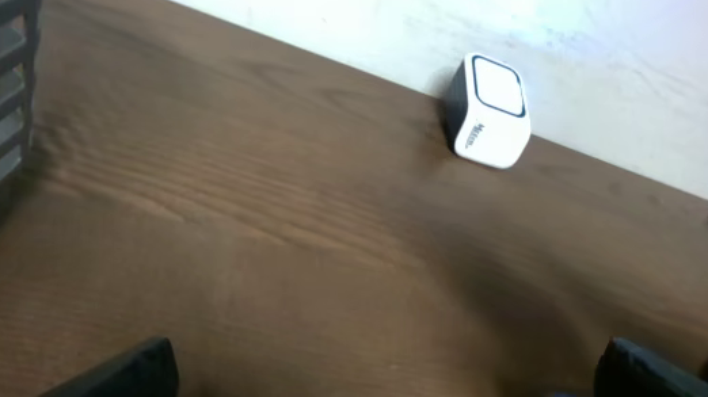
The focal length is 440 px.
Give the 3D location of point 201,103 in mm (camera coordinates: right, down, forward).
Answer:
(-138, -86, 412)

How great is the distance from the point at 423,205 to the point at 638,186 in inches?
18.47

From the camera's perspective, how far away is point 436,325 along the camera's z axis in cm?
31.2

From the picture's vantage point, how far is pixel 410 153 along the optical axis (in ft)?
1.588

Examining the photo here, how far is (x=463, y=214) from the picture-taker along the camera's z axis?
1.419ft

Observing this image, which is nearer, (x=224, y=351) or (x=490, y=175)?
(x=224, y=351)

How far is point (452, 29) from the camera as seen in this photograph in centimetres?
57.0

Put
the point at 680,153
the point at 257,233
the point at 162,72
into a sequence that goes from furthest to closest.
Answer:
the point at 680,153 > the point at 162,72 > the point at 257,233

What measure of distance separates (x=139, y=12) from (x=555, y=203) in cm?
52.4

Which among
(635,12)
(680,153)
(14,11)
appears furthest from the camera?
(680,153)

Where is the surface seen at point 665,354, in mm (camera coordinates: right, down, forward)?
(288, 144, 382)

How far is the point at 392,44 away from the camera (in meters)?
0.581

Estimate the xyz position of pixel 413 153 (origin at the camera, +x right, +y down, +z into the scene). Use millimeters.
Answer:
(66, -49, 487)

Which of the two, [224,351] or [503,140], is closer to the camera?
[224,351]

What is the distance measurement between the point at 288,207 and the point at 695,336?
42.8 cm

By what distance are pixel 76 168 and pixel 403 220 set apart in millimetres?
247

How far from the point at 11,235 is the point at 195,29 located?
0.336 meters

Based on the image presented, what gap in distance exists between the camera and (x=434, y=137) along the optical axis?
1.757ft

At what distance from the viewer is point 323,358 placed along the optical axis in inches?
10.35

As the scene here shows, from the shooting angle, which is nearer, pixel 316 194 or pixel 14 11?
pixel 14 11

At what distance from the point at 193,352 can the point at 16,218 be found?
0.428ft

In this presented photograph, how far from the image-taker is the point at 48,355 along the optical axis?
215 mm

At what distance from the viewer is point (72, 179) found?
29.7 centimetres
